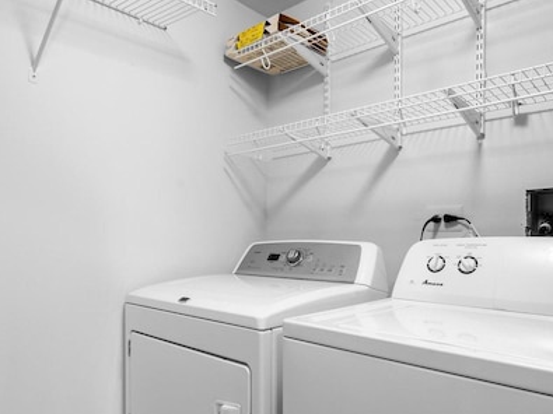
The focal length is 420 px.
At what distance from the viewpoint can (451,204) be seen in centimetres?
170

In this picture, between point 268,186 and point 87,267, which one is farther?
point 268,186

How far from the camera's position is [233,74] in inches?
86.7

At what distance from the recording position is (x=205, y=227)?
6.51 ft

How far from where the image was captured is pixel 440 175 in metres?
1.74

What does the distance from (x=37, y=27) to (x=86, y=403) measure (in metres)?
1.38

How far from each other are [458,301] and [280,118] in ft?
4.54

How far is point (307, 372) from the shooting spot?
1.00 metres

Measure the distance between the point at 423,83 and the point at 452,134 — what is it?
10.1 inches

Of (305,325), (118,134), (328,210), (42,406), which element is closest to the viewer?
(305,325)

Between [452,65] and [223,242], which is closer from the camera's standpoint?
[452,65]

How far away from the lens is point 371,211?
6.31 ft

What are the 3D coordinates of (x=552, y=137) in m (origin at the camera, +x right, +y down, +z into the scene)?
(0.91, -0.22, 1.50)

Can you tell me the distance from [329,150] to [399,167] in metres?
0.38

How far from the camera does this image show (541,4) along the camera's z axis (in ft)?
5.13

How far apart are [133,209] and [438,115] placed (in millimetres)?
1187

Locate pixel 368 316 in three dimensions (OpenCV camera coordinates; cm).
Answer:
(25, 30, 113)

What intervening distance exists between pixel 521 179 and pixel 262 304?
1.03 metres

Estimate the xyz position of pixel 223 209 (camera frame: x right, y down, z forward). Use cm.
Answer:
(-27, 1, 208)

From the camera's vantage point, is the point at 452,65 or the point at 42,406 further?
the point at 452,65

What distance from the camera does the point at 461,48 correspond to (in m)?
1.73

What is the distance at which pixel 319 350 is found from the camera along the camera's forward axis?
98cm

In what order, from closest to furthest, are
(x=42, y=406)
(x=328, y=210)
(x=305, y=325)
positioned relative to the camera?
1. (x=305, y=325)
2. (x=42, y=406)
3. (x=328, y=210)
